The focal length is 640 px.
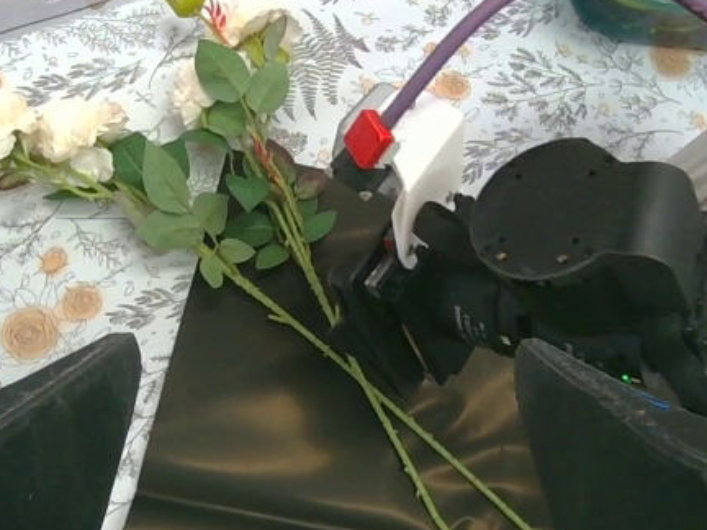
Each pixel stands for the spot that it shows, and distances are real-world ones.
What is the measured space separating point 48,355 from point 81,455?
37.0 centimetres

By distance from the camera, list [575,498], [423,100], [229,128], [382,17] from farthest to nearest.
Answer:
[382,17], [229,128], [423,100], [575,498]

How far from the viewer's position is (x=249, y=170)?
0.493 m

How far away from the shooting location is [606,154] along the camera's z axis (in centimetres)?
22.3

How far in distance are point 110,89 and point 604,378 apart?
498 millimetres

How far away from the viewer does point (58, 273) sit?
463mm

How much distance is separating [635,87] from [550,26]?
9.7cm

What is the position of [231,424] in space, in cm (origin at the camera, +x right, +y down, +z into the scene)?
(-8.5, 11.2, 44.5)

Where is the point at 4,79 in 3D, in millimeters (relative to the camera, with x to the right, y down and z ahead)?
(-281, -149, 505)

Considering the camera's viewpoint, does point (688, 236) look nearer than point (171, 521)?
Yes

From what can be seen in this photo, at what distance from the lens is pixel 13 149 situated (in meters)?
0.428

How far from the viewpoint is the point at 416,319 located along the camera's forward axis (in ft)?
1.057

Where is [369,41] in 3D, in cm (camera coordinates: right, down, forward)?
(1.4, -19.8, 57.3)

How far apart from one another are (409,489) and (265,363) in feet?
0.444

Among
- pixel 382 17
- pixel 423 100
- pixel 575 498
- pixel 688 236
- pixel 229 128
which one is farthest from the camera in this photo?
pixel 382 17

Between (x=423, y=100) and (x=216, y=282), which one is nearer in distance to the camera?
(x=423, y=100)

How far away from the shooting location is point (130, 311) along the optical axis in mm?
463

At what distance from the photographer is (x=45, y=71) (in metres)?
0.513

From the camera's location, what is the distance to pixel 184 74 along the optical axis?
475 millimetres

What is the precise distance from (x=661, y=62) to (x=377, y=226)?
337 millimetres

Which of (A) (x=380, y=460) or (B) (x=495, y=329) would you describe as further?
(A) (x=380, y=460)

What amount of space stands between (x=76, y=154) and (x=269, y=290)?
16.8cm

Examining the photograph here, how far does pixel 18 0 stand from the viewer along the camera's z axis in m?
0.517
